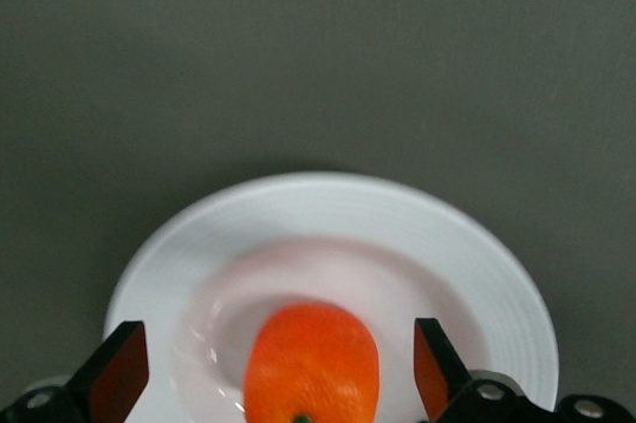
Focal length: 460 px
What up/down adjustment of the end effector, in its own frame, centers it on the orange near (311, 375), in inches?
Down: 1.0 inches

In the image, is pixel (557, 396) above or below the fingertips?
Below

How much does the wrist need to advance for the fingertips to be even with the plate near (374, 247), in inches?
Roughly 2.2 inches

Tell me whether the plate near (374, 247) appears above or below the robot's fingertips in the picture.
Above

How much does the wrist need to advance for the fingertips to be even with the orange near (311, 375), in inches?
Roughly 1.1 inches

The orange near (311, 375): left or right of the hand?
Right

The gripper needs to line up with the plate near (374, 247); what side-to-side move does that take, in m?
Right: 0.040 meters

